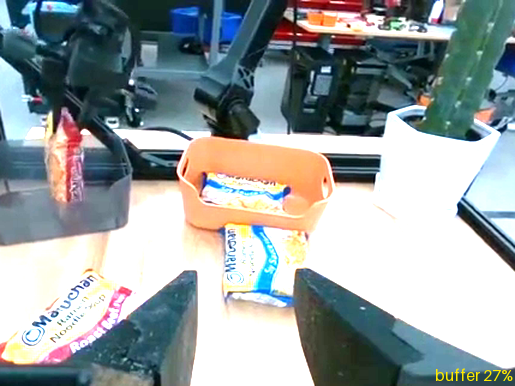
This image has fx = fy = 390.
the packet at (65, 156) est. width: 4.2 cm.
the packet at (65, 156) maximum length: 11.2 cm.
